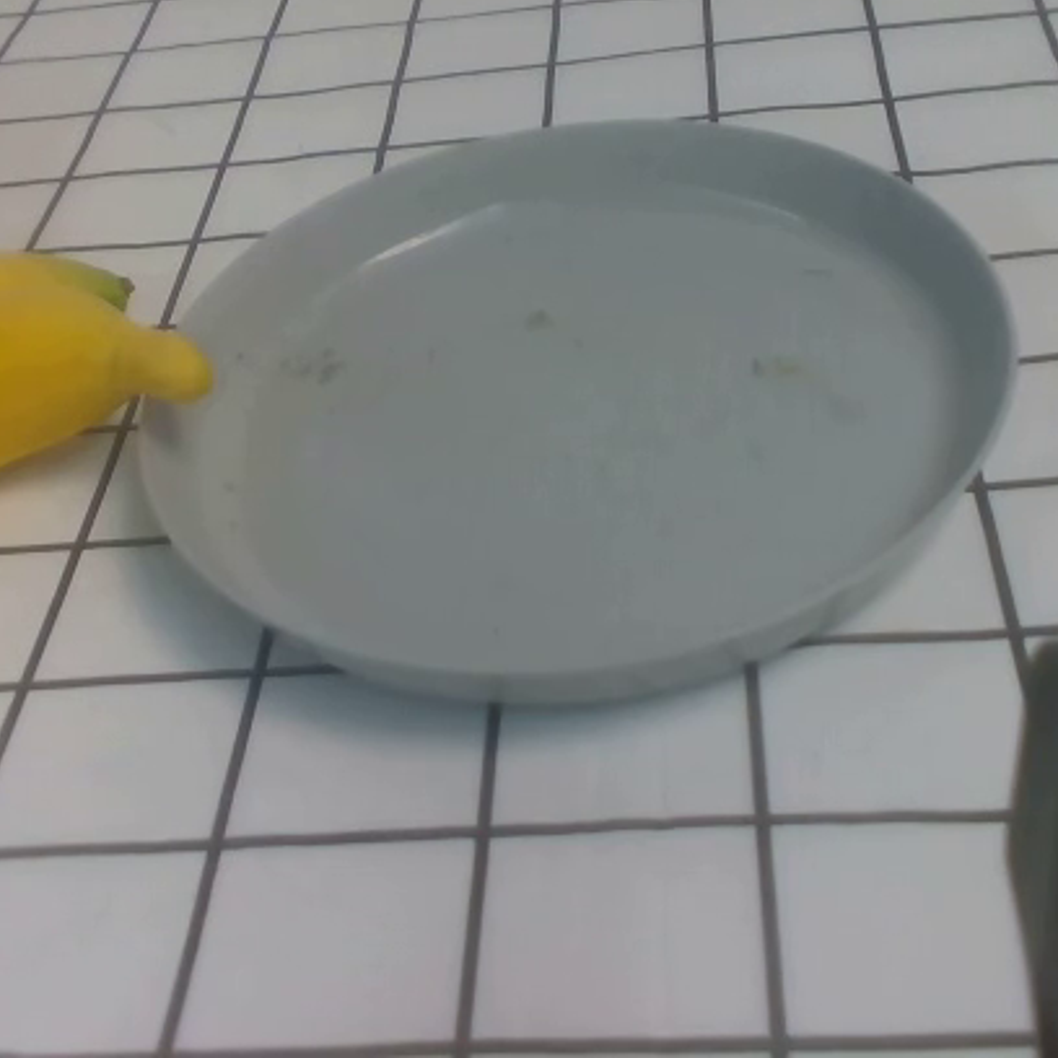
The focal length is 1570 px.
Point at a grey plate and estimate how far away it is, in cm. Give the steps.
Pixel: (592, 408)
Edge pixels: (147, 486), (1012, 342)
Size in the image = sqrt((1012 - 147)**2 + (486 - 342)**2) = 877 px
Real size ~ 18.6 cm
Distance from the camera = focal length * real size / size in the image = 1570 * 18.6 / 877 = 33.3 cm
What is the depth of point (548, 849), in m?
0.275
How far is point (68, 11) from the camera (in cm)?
57.4
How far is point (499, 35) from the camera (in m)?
0.512
